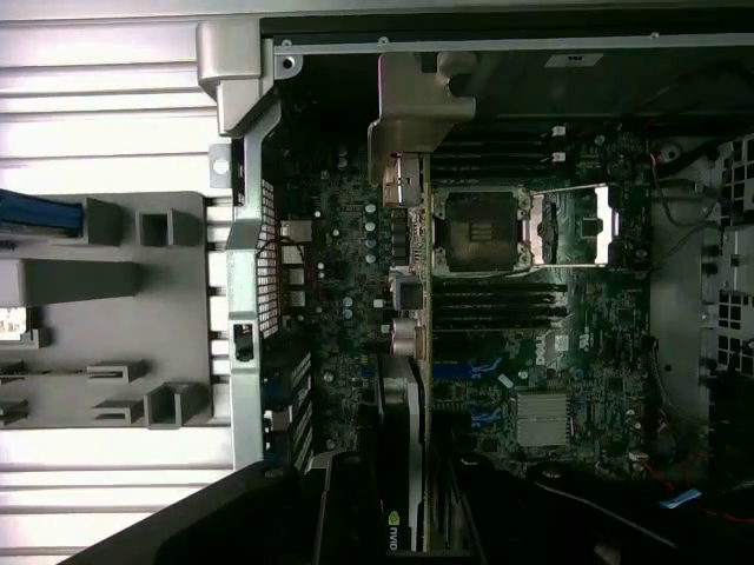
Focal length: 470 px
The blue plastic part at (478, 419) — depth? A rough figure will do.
Approx. 39 centimeters
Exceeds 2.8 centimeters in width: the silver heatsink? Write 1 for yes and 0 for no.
1
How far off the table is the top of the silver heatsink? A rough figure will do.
Approx. 2 centimeters
